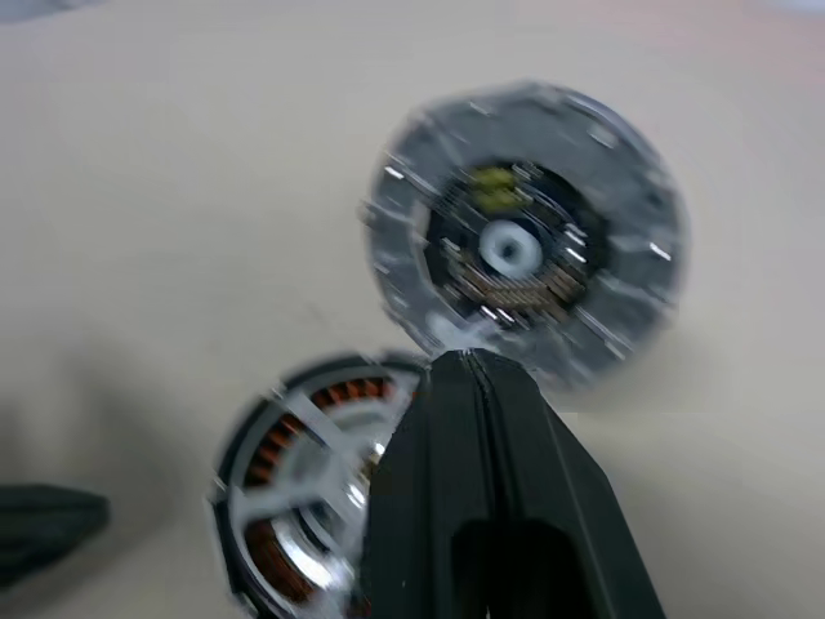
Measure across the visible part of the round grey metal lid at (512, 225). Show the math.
Real size ≈ 8.7 cm
Edge pixels: (374, 187), (680, 272)
Apparent size = √((680 - 374)² + (272 - 187)²) = 318 px
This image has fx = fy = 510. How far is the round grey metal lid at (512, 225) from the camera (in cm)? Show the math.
Depth = focal length · real size / apparent size = 510 · 8.7 / 318 = 14.0 cm
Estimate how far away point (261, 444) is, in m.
0.158
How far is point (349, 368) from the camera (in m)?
0.176
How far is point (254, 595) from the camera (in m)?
0.129
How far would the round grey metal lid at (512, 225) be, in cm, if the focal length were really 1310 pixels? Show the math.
Depth = focal length · real size / apparent size = 1310 · 8.7 / 318 = 35.8 cm
